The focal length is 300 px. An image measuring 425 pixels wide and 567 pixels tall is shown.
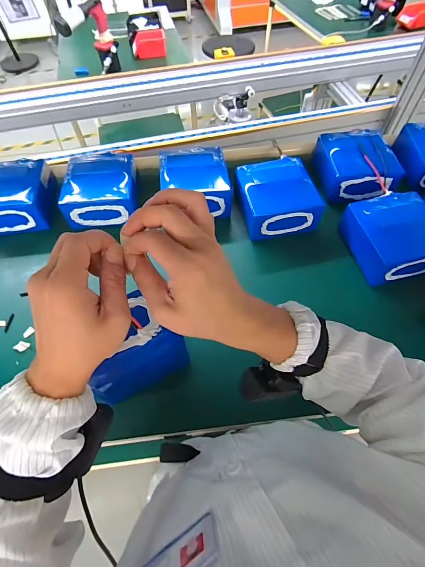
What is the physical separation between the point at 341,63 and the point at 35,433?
59.71 inches

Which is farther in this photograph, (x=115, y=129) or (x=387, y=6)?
(x=115, y=129)

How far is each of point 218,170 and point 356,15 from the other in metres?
1.382

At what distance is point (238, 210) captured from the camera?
0.658 m

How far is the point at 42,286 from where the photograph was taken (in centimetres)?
21.6

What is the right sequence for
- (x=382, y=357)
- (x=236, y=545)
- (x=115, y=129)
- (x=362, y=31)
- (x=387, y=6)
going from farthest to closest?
(x=115, y=129)
(x=362, y=31)
(x=387, y=6)
(x=382, y=357)
(x=236, y=545)

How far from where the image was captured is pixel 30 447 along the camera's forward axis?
0.711ft

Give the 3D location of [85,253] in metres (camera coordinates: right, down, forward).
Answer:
(-0.096, -0.022, 0.229)

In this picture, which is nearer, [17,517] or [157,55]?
[17,517]

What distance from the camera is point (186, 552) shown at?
269 mm

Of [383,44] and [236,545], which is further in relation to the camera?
[383,44]

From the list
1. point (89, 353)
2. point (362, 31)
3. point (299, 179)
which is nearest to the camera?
point (89, 353)

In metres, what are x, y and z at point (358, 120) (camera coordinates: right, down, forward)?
(0.495, -0.553, 1.019)

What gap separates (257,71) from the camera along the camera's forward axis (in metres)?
1.236

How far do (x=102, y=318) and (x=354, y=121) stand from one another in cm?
113.3

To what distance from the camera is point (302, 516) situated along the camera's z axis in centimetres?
25.6

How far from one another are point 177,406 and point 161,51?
143.7 centimetres

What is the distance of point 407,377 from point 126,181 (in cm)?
57.8

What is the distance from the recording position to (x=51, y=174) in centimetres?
67.3

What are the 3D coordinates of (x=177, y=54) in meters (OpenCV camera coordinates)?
(-0.165, -1.087, 1.428)

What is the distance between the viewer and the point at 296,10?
59.39 inches

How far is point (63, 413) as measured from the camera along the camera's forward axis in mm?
230

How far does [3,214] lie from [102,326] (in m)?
0.521
